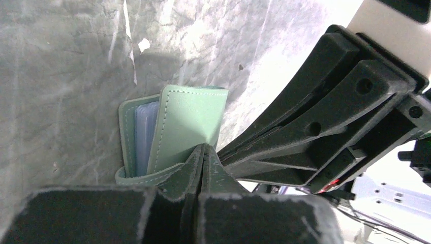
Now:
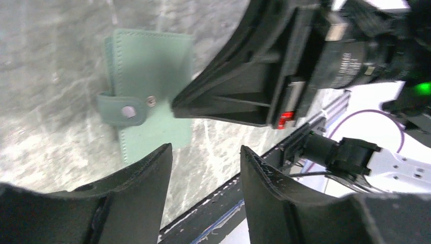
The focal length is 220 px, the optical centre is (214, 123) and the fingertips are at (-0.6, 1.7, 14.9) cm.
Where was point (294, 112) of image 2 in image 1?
[341, 179]
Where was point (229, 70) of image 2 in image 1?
[289, 140]
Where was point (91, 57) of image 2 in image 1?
[105, 130]
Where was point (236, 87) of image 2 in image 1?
[282, 152]
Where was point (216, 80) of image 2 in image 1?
[269, 149]
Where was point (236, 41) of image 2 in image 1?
[293, 106]
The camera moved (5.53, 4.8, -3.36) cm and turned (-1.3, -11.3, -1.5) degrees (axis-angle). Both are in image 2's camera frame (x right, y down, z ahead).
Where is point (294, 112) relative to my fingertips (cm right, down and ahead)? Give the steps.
Match in image 1: (341, 179)
Lens distortion: small
With the camera's turn undone = (341, 179) rotated by (1.3, 11.3, 1.5) degrees = (404, 186)
Parallax in x = 404 - 294 = 110 px
Pixels from centre = 404 - 214 = 190 px
Depth = (focal length × move right - pixels from centre × move ahead) / parallax = (220 × 5.53 - 190 × (-3.36)) / 110 = (1216.6 - (-638.4)) / 110 = 1855 / 110 = 16.9 cm
Right of the camera = (x - centre x) × depth / focal length = (294 - 214) × 16.9 / 220 = 6.1 cm
Down from the camera = (y - centre y) × depth / focal length = (112 - 123) × 16.9 / 220 = -0.8 cm
From the fingertips = (right, down, depth) - fingertips = (6.1, -0.8, 16.9) - (-0.6, 1.7, 14.9) = (6.7, -2.5, 2.0) cm
Is that point where the fingertips would close? no
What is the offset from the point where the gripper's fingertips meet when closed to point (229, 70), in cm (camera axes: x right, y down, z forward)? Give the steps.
Match in image 1: (289, 140)
Lens distortion: small
With the camera's turn undone = (289, 140) rotated by (1.3, 11.3, 1.5) degrees = (341, 139)
Parallax in x = 341 - 229 = 112 px
Pixels from centre = 341 - 214 = 127 px
Depth = (focal length × move right - pixels from centre × move ahead) / parallax = (220 × 5.53 - 127 × (-3.36)) / 112 = (1216.6 - (-426.72)) / 112 = 1643.32 / 112 = 14.7 cm
Right of the camera = (x - centre x) × depth / focal length = (229 - 214) × 14.7 / 220 = 1.0 cm
Down from the camera = (y - centre y) × depth / focal length = (70 - 123) × 14.7 / 220 = -3.5 cm
From the fingertips = (right, down, depth) - fingertips = (1.0, -3.5, 14.7) - (-0.6, 1.7, 14.9) = (1.6, -5.2, -0.2) cm
Is that point where the fingertips would close? no
